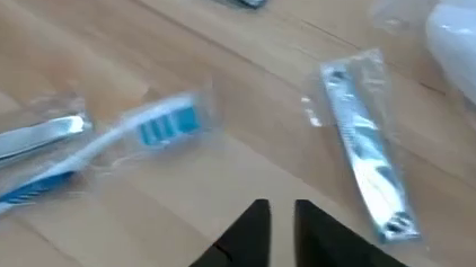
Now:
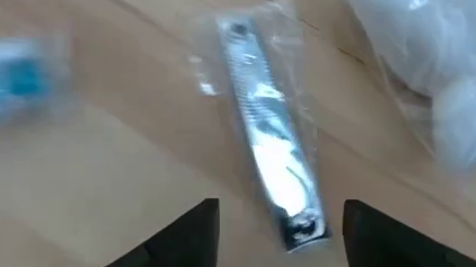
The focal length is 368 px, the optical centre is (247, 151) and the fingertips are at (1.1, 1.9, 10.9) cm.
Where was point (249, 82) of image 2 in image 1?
[347, 115]
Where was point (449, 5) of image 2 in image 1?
out of view
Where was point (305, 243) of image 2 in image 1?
[396, 239]
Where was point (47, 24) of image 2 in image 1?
[200, 81]
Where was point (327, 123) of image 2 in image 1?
[413, 145]
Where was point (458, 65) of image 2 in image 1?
out of view
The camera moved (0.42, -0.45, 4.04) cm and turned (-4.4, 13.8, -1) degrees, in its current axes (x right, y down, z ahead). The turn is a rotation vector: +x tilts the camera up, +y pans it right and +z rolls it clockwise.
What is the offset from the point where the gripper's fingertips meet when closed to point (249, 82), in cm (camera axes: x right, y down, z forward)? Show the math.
In image 1: (347, 115)
Lens distortion: small
Without the rotation = (347, 115) rotated by (4.4, -13.8, 1) degrees = (257, 89)
Shift in x = 257 - 249 = 8 px, too small to triangulate
Depth ~ 11.5 cm
Right of the camera = (x - centre x) * depth / focal length = (249 - 247) * 11.5 / 368 = 0.1 cm
Down from the camera = (y - centre y) * depth / focal length = (82 - 151) * 11.5 / 368 = -2.2 cm
Offset = (right, down, depth) - fingertips = (0.1, -2.2, 11.5) - (1.1, 1.9, 10.9) = (-1.0, -4.1, 0.6) cm
Would closing now pinch that exact spot? no
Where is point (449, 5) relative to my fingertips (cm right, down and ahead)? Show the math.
In image 1: out of view, so can't triangulate
Depth ~ 11.0 cm
Right of the camera = (x - centre x) * depth / focal length = (449 - 247) * 11.0 / 368 = 6.0 cm
Down from the camera = (y - centre y) * depth / focal length = (5 - 151) * 11.0 / 368 = -4.4 cm
Offset = (right, down, depth) - fingertips = (6.0, -4.4, 11.0) - (1.1, 1.9, 10.9) = (4.9, -6.3, 0.1) cm
Would closing now pinch that exact spot? no
